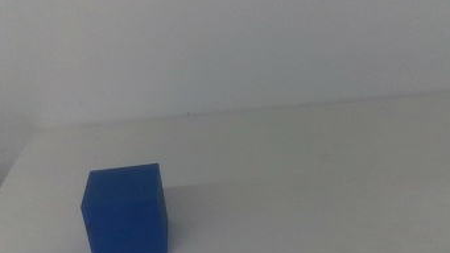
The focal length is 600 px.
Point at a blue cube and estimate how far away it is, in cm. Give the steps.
Location: (123, 206)
Endpoints: (85, 220), (165, 209)
Apparent size = sqrt((165 - 85)^2 + (220 - 209)^2) = 81 px
Physical size ≈ 5.3 cm
Depth = focal length * physical size / apparent size = 600 * 5.3 / 81 = 39.3 cm
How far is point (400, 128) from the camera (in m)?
0.58
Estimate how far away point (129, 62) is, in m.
0.61
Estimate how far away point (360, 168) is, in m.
0.52
